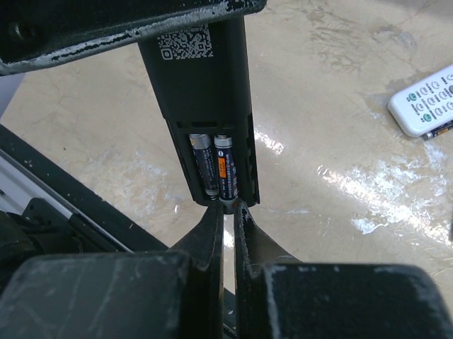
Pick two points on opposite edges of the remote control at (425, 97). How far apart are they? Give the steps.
Real size ≈ 4.8 cm
Edges: (418, 82), (440, 125)
Size in pixels = sqrt((440 - 418)^2 + (125 - 82)^2) = 48 px
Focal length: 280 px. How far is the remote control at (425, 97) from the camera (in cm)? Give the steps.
Distance from the camera = focal length * real size / size in pixels = 280 * 4.8 / 48 = 28.0 cm
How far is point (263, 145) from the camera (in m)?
0.329
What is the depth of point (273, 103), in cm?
33.3
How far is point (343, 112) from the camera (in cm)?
31.1
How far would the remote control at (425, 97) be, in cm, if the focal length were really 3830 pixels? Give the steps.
Distance from the camera = focal length * real size / size in pixels = 3830 * 4.8 / 48 = 383.0 cm
